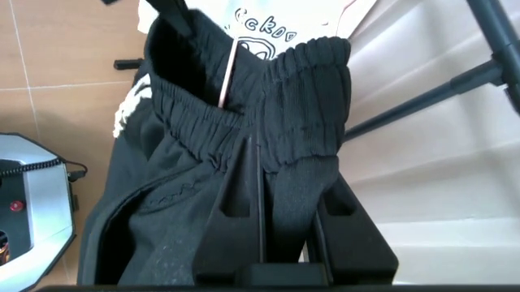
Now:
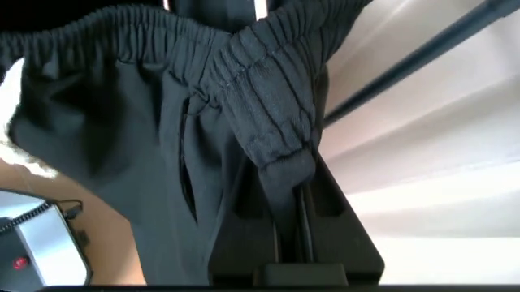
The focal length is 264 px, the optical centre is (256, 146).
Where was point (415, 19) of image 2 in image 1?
[413, 87]
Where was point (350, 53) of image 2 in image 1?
[357, 101]
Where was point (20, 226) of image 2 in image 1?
[28, 173]
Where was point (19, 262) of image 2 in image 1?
[16, 205]
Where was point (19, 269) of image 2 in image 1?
[14, 211]
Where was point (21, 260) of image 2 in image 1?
[18, 204]
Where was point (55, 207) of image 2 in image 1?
[63, 165]
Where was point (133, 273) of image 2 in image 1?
hidden
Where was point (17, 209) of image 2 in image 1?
[29, 157]
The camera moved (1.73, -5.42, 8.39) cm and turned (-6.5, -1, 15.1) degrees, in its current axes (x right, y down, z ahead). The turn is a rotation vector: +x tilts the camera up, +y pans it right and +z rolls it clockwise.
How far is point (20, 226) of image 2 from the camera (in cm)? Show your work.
Match in image 1: (28, 173)
Lens distortion: small
Corrected for the turn = (28, 173) rotated by (6.5, 1, -15.1) degrees = (50, 199)
Parallax in x = 50 - 20 = 30 px
Pixels from centre = 50 - 256 = -206 px
Depth = (focal length * move right - pixels from centre * move ahead) / parallax = (264 * 1.73 - (-206) * 8.39) / 30 = (456.72 - (-1728.34)) / 30 = 2185.06 / 30 = 72.8 cm
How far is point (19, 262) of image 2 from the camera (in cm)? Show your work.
Match in image 1: (16, 205)
Lens distortion: small
Corrected for the turn = (16, 205) rotated by (6.5, 1, -15.1) degrees = (50, 231)
Parallax in x = 50 - 19 = 31 px
Pixels from centre = 50 - 256 = -206 px
Depth = (focal length * move right - pixels from centre * move ahead) / parallax = (264 * 1.73 - (-206) * 8.39) / 31 = (456.72 - (-1728.34)) / 31 = 2185.06 / 31 = 70.5 cm
